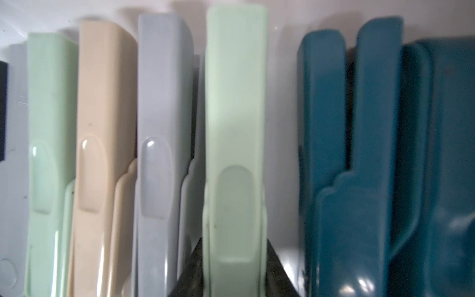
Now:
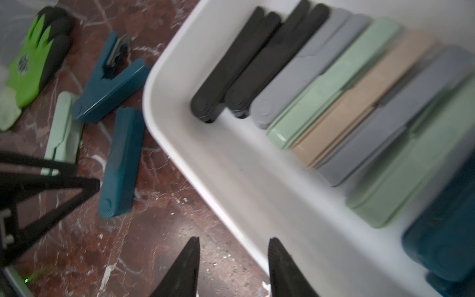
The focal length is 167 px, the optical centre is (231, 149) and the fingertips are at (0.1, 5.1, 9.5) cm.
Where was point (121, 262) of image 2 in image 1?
out of view
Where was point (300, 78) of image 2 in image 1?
[19, 193]
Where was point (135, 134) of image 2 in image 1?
out of view
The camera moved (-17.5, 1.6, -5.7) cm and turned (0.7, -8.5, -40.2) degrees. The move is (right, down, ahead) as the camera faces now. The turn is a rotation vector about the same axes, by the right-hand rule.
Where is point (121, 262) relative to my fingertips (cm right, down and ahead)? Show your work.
Same point in image 1: out of view, so can't triangulate
Estimated depth ~ 23.5 cm
Right of the camera ~ -15.6 cm
Down from the camera ~ 14.9 cm
Offset = (right, down, depth) - fingertips = (-15.6, 14.9, 23.5) - (0.1, 5.1, 9.5) = (-15.7, 9.8, 14.0) cm
Is that point where the fingertips would close? no
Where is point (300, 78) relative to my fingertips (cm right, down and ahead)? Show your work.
Same point in image 1: (19, 193)
Lens distortion: small
Without the rotation = (19, 193) rotated by (-0.7, 8.5, 40.2) degrees = (90, 71)
Parallax in x = 90 - 300 = -210 px
Pixels from centre = 90 - 231 = -141 px
Depth = (focal length * move right - pixels from centre * move ahead) / parallax = (167 * (-17.5) - (-141) * (-5.7)) / (-210) = (-2922.5 - 803.7) / (-210) = -3726.2 / (-210) = 17.7 cm
Right of the camera ~ 7.3 cm
Down from the camera ~ -7.1 cm
Offset = (right, down, depth) - fingertips = (7.3, -7.1, 17.7) - (0.1, 5.1, 9.5) = (7.2, -12.2, 8.2) cm
Is that point where the fingertips would close? no
